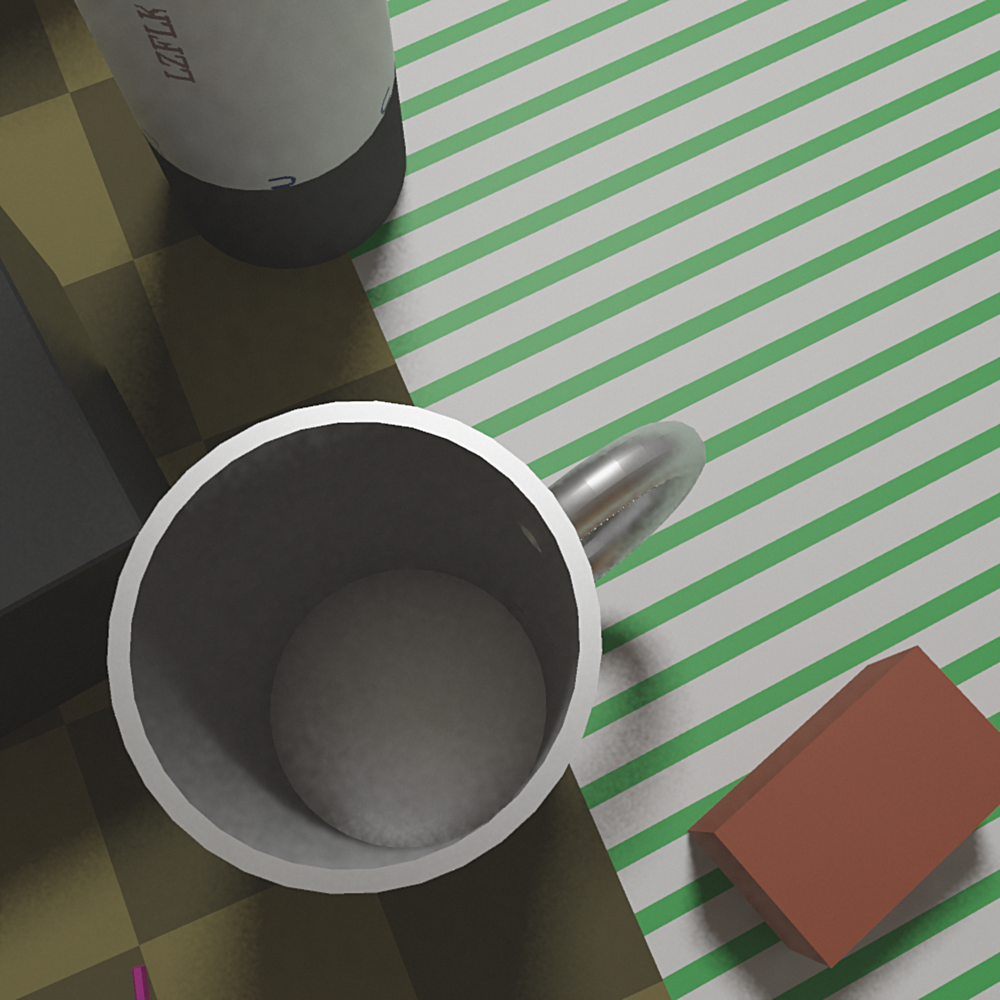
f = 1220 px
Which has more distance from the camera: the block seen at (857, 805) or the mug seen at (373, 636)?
the mug

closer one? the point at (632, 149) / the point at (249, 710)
the point at (249, 710)

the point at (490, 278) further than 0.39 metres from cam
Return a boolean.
false

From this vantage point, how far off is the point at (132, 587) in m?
~0.170 metres

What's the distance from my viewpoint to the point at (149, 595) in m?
~0.175 metres

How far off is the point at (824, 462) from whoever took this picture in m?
~0.294 metres

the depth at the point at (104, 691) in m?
~0.279 metres

